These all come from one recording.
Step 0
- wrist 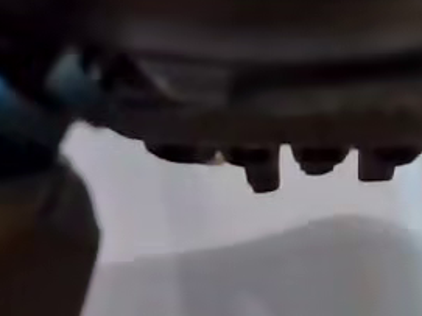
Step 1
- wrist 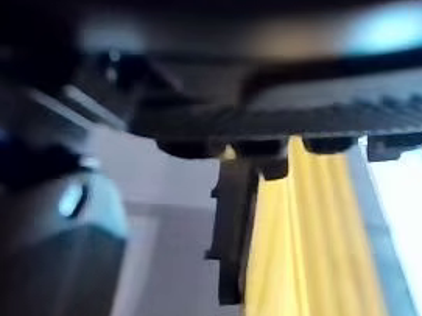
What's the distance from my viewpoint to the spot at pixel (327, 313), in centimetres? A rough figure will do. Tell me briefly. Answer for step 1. I'd say 19 cm.
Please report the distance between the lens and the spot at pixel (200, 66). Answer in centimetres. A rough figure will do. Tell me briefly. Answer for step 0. Its depth is about 5 cm.
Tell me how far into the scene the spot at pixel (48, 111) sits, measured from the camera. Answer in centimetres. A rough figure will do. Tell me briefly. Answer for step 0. 5 cm from the camera.
